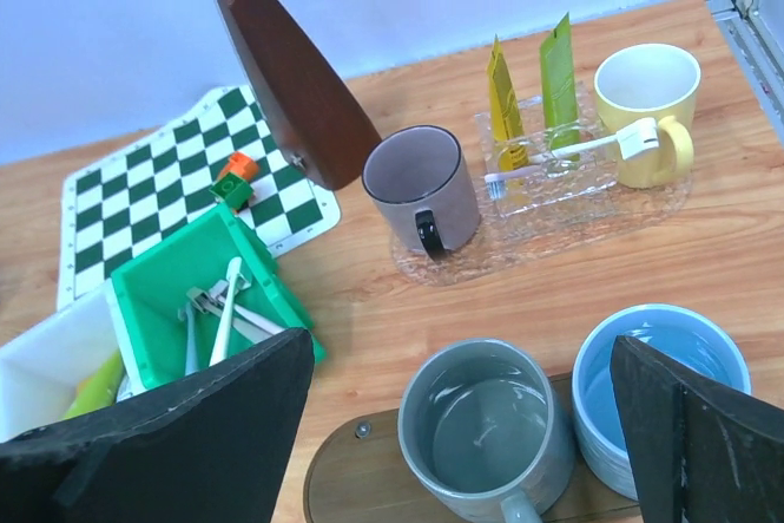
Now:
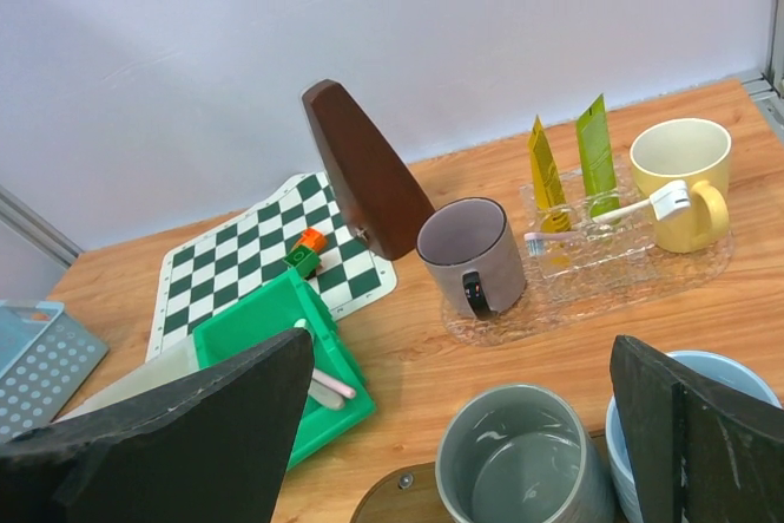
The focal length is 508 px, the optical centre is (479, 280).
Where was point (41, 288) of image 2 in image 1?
out of view
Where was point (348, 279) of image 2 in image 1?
[285, 211]
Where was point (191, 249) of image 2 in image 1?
[97, 174]
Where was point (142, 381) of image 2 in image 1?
[56, 332]
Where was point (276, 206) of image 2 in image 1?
[195, 124]
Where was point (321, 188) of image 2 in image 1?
[247, 104]
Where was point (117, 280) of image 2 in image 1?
[8, 209]
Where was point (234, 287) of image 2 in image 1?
[154, 219]
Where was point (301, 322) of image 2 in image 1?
[236, 262]
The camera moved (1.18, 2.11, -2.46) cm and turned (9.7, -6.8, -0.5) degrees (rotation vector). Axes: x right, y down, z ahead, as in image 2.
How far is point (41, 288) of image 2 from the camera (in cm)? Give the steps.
In image 1: out of view, so can't triangulate
Depth ≈ 87.2 cm
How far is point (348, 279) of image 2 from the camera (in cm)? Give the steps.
In image 1: (285, 211)
Lens distortion: small
Corrected for the turn = (285, 211) rotated by (-9.7, 6.8, 0.5) degrees = (353, 297)
Shift in y = 297 - 279 = 18 px
Pixels from centre = 297 - 280 = 17 px
Depth = (focal length * move down - pixels from centre * move ahead) / shift = (508 * 2.11 - 17 * (-2.46)) / 18 = (1071.88 - (-41.82)) / 18 = 1113.7 / 18 = 61.9 cm
